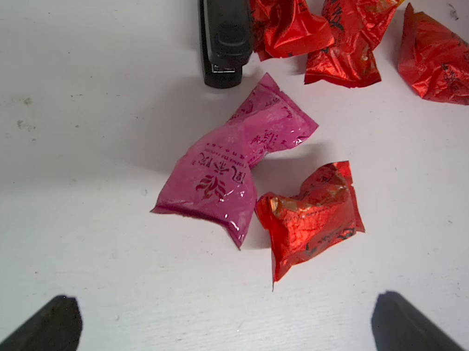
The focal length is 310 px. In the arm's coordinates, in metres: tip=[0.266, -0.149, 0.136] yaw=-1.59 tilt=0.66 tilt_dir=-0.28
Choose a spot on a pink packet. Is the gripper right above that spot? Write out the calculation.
Pink packet: pixel (207, 190)
Where the gripper would land: (195, 238)
Gap right in the image ≈ 0.001 m
Gap up in the image ≈ 0.033 m
Image right, in the arm's axes = (cos(yaw), sin(yaw)) = (cos(-1.59), sin(-1.59)) = (-0.019, -1.000)
Image up, in the arm's axes = (-sin(yaw), cos(yaw)) = (1.000, -0.019)
Move = gap right * image right + gap up * image up = 0.001 * (-0.019, -1.000) + 0.033 * (1.000, -0.019) = (0.033, -0.002) m
Target = tip + move = (0.266, -0.149) + (0.033, -0.002) = (0.299, -0.151) m
Distance to move = sqrt(0.033^2 + (-0.002)^2) = 0.033 m
Lined up (within 0.02 m)? 0.033 >= 0.02, so no
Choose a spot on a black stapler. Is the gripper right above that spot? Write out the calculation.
Black stapler: pixel (226, 34)
Where the gripper would land: (195, 238)
Gap right in the image ≈ 0.014 m
Gap up in the image ≈ 0.124 m
Image right, in the arm's axes = (cos(yaw), sin(yaw)) = (cos(-1.59), sin(-1.59)) = (-0.019, -1.000)
Image up, in the arm's axes = (-sin(yaw), cos(yaw)) = (1.000, -0.019)
Move = gap right * image right + gap up * image up = 0.014 * (-0.019, -1.000) + 0.124 * (1.000, -0.019) = (0.124, -0.016) m
Target = tip + move = (0.266, -0.149) + (0.124, -0.016) = (0.390, -0.165) m
Distance to move = sqrt(0.124^2 + (-0.016)^2) = 0.125 m
Lined up (within 0.02 m)? 0.125 >= 0.02, so no
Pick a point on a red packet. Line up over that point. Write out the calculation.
Red packet: pixel (443, 67)
Where the gripper would land: (195, 238)
Gap right in the image ≈ 0.185 m
Gap up in the image ≈ 0.119 m
Image right, in the arm's axes = (cos(yaw), sin(yaw)) = (cos(-1.59), sin(-1.59)) = (-0.019, -1.000)
Image up, in the arm's axes = (-sin(yaw), cos(yaw)) = (1.000, -0.019)
Move = gap right * image right + gap up * image up = 0.185 * (-0.019, -1.000) + 0.119 * (1.000, -0.019) = (0.115, -0.187) m
Target = tip + move = (0.266, -0.149) + (0.115, -0.187) = (0.381, -0.336) m
Distance to move = sqrt(0.115^2 + (-0.187)^2) = 0.220 m
Lined up already (within 0.02 m)? 0.220 >= 0.02, so no
